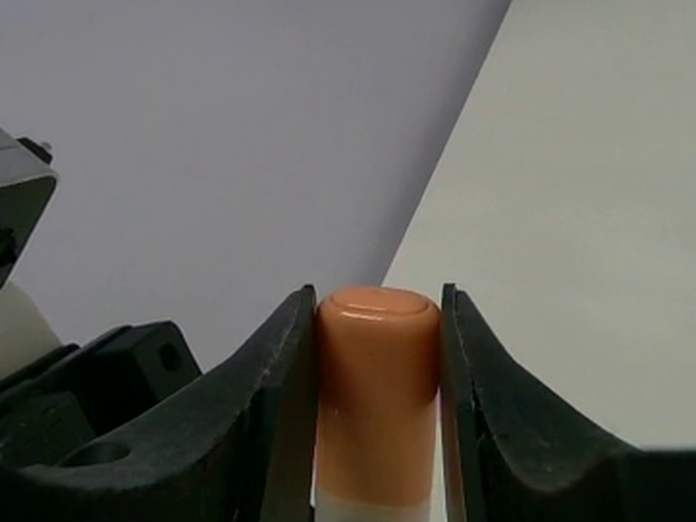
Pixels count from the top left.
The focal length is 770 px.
shallower of the point at (x=105, y=511) and the point at (x=216, y=22)	The point at (x=105, y=511).
the point at (x=594, y=185) vs the point at (x=168, y=222) nearer	The point at (x=594, y=185).
distance from camera to the point at (x=550, y=0)	23 inches.
